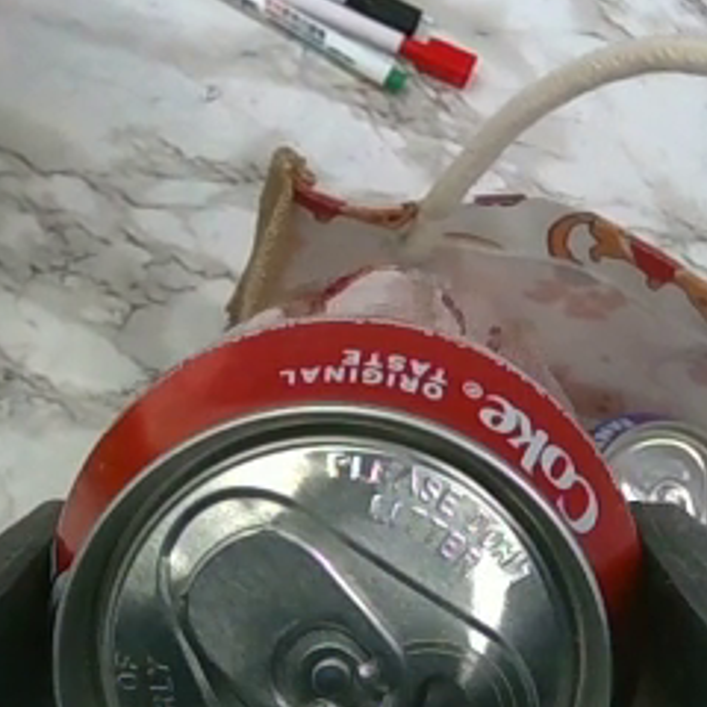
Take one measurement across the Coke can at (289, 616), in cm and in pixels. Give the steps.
Real size ≈ 5.6 cm
Endpoints: (62, 574), (615, 677)
Size in pixels = √((615 − 62)² + (677 − 574)²) = 563 px
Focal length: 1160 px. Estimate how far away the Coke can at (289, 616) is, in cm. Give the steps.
Depth = focal length × real size / size in pixels = 1160 × 5.6 / 563 = 11.5 cm
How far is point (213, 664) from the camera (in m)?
0.113
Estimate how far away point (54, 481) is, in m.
0.441
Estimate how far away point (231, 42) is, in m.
0.497
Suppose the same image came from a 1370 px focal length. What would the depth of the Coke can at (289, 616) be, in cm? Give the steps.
Depth = focal length × real size / size in pixels = 1370 × 5.6 / 563 = 13.6 cm
